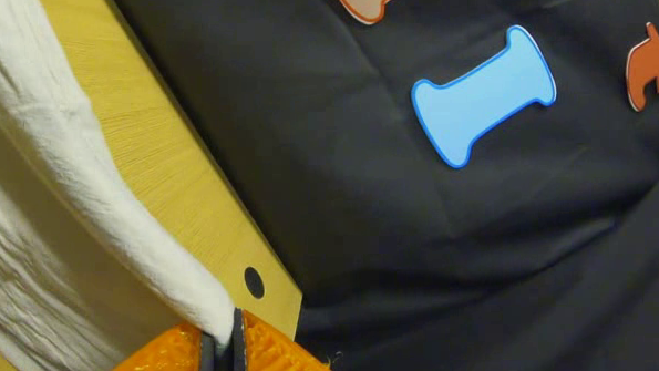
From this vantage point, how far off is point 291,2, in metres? ~0.449 metres
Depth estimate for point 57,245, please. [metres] ~0.103 metres
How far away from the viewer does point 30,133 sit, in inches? ~3.0 inches
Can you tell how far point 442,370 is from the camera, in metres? ~0.650 metres
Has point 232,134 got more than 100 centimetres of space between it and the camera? no
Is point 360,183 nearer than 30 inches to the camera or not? yes
